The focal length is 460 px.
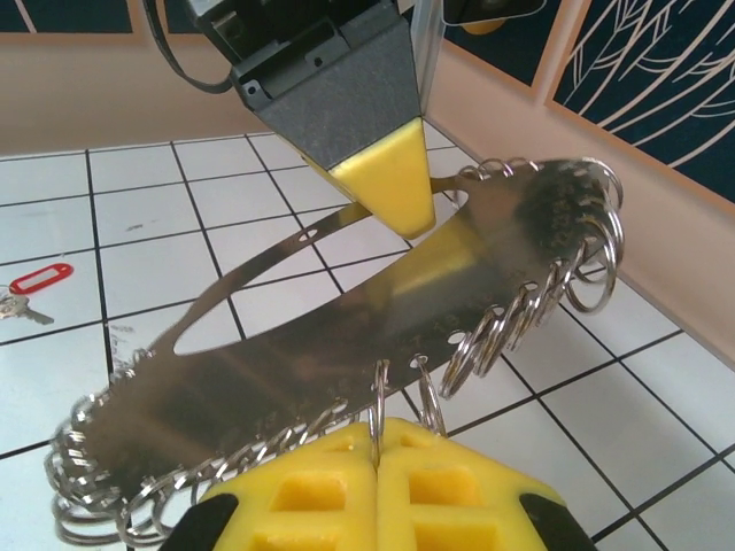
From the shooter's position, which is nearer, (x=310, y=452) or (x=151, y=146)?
(x=310, y=452)

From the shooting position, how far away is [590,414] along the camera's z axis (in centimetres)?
36.1

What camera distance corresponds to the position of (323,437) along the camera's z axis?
8.2 centimetres

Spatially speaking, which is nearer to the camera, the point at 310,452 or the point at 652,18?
the point at 310,452

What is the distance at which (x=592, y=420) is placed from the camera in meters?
0.358

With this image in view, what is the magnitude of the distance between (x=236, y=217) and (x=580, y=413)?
0.386 metres

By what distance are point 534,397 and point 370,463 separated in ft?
1.090

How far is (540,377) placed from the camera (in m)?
0.384

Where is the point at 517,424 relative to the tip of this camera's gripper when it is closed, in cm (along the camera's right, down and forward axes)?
(11.4, 7.6, 25.5)

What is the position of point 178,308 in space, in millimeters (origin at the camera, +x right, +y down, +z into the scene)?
(-163, 24, 392)

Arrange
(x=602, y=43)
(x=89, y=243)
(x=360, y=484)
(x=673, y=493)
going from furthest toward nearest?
(x=602, y=43), (x=89, y=243), (x=673, y=493), (x=360, y=484)

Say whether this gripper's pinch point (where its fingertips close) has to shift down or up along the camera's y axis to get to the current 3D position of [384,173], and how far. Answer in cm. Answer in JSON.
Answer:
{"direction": "up", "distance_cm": 7.0}

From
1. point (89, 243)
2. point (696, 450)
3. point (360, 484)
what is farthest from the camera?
point (89, 243)

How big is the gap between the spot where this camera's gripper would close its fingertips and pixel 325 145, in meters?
0.099

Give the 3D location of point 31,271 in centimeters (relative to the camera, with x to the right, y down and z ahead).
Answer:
(-30.1, -0.8, 40.3)

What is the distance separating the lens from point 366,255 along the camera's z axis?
47.7 centimetres

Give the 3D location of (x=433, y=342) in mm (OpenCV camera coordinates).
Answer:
(14, 13, 95)

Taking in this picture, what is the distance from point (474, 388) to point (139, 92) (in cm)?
58.6

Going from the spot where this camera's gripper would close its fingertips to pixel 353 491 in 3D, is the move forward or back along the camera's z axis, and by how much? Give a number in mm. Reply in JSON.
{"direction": "back", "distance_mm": 28}

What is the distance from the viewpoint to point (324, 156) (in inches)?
5.94

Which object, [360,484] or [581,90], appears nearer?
[360,484]

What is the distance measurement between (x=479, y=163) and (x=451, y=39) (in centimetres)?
21.7

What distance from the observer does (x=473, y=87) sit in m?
0.699

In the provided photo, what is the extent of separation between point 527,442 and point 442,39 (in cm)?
65.2

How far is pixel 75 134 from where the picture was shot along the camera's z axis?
614 mm

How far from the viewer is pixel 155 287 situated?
40.7cm

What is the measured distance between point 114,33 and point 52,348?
1.421 feet
